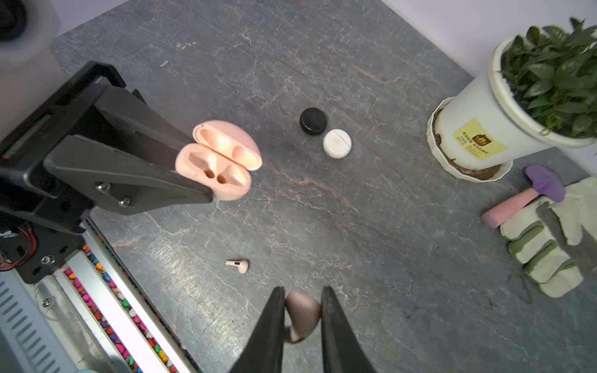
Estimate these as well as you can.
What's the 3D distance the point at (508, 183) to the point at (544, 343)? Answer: Roughly 244 mm.
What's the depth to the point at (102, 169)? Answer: Roughly 112 mm.
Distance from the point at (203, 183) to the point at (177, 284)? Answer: Roughly 245 mm.
